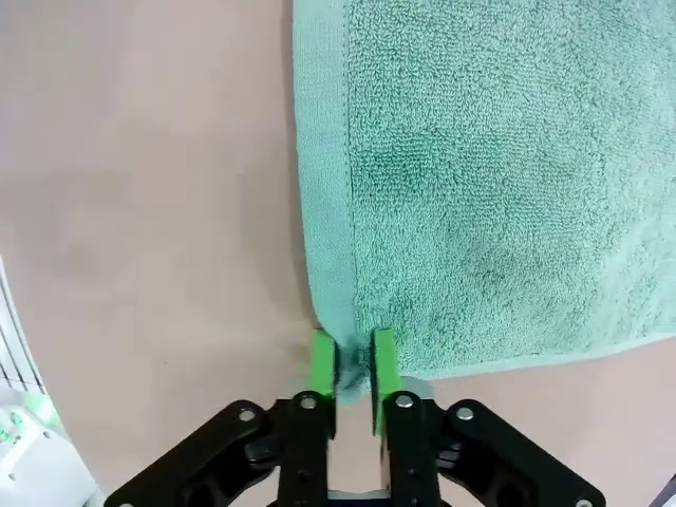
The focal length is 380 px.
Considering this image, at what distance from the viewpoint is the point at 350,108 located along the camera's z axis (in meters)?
0.122

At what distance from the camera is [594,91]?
0.398 feet

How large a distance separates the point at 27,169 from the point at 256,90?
0.339 ft

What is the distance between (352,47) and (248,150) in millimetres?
50

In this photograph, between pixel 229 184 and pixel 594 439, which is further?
pixel 594 439

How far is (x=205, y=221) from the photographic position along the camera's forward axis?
0.133m

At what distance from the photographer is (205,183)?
5.01 inches

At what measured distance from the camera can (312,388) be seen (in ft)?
0.389

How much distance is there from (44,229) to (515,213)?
195 millimetres

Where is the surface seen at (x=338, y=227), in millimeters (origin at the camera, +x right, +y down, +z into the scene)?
(0, -13, 136)

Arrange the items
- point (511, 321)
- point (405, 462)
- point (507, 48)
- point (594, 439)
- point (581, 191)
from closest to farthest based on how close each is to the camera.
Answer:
point (405, 462) → point (507, 48) → point (581, 191) → point (511, 321) → point (594, 439)

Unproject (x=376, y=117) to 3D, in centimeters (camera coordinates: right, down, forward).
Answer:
(1.3, -4.9, 12.3)

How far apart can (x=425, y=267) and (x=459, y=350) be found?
0.045 metres

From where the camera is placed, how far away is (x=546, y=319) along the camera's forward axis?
0.523 ft

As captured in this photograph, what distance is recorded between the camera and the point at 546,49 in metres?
0.115

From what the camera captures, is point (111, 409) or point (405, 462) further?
point (111, 409)

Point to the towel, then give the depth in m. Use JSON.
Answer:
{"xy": [495, 179], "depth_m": 0.134}

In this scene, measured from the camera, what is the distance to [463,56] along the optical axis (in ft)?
0.381
